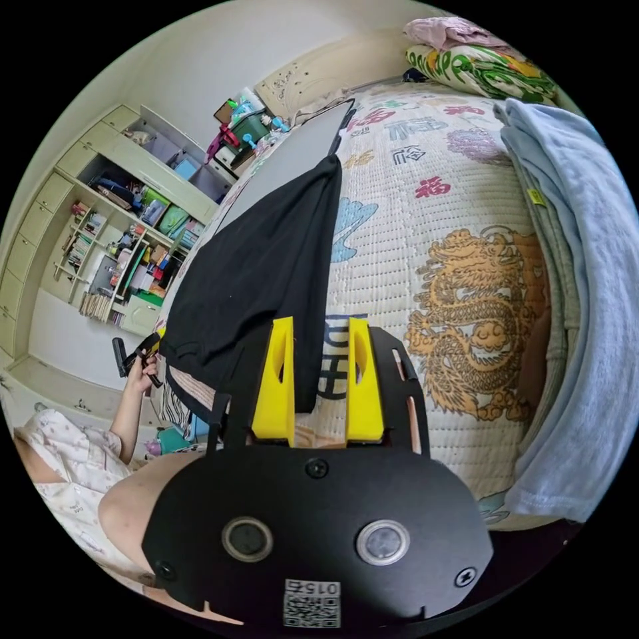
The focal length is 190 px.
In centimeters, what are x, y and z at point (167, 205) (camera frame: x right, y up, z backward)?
(-329.8, 271.1, -283.0)

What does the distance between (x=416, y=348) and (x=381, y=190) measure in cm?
43.8

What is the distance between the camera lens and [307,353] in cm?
36.2

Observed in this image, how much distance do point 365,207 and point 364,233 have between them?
10.5 cm

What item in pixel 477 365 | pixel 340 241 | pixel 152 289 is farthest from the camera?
pixel 152 289

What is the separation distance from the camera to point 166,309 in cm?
122.5

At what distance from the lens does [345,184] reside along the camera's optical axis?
0.498 meters

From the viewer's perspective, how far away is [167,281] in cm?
349.6

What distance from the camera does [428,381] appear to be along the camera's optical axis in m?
0.239

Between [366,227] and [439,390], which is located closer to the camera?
[439,390]

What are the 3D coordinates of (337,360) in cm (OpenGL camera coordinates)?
(4.0, -6.0, -34.0)

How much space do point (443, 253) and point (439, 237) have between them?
0.135 ft

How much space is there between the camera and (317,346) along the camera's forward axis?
0.365 meters

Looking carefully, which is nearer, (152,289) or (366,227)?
(366,227)

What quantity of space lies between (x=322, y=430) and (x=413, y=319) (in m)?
0.248

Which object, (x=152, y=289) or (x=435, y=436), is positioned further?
(x=152, y=289)

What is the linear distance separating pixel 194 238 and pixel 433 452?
4866mm

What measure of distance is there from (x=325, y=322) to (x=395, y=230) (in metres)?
0.250

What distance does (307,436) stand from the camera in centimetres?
31.8

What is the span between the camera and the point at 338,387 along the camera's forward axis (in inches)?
12.61

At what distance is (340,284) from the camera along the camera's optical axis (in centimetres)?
38.4

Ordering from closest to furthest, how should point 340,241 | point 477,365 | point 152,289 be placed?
point 477,365 → point 340,241 → point 152,289

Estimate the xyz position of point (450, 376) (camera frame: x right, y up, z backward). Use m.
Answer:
(0.193, -0.070, -0.221)
